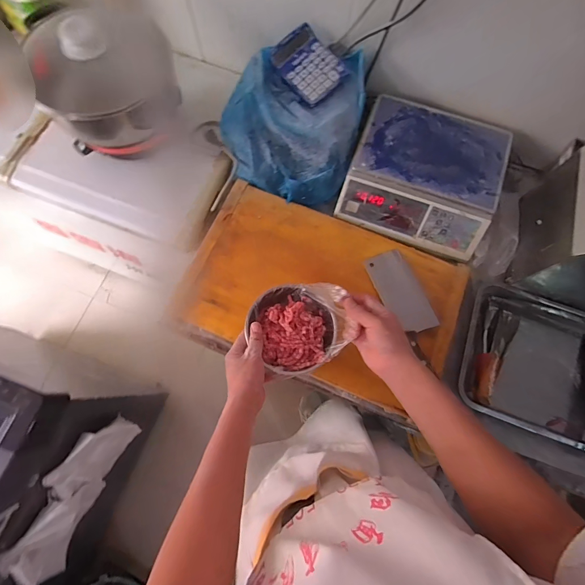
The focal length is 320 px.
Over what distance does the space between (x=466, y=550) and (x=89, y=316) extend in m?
1.737

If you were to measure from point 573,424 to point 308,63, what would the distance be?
0.977 m

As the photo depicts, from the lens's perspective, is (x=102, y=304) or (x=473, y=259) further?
(x=102, y=304)

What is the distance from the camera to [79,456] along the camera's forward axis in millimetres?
821

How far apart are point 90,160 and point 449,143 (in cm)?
88.3

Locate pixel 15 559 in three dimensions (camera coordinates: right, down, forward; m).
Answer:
(-0.627, 0.604, 0.730)

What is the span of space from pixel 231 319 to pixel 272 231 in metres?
0.229

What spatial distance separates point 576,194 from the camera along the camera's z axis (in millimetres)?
610

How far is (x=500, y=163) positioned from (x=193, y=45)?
2.754 feet

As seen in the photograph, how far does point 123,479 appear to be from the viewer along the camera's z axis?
129.1 cm

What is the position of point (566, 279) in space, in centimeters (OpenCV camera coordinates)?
(66.0, -3.2, 77.8)

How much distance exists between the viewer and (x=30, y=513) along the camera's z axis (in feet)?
2.435

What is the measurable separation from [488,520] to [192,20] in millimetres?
1165

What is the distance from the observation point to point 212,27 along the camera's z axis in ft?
2.716

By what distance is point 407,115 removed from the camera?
75.8cm

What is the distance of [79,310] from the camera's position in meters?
1.586

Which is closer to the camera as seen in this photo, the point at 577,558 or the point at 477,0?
the point at 577,558

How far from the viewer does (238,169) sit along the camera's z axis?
2.581ft

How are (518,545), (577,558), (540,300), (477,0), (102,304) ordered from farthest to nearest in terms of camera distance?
(102,304), (540,300), (477,0), (518,545), (577,558)

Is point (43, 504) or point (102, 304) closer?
point (43, 504)

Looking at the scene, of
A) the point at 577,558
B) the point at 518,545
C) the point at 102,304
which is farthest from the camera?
the point at 102,304

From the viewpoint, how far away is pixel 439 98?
809 mm

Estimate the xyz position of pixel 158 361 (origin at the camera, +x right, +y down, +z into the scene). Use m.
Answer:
(-0.609, 0.313, 1.469)
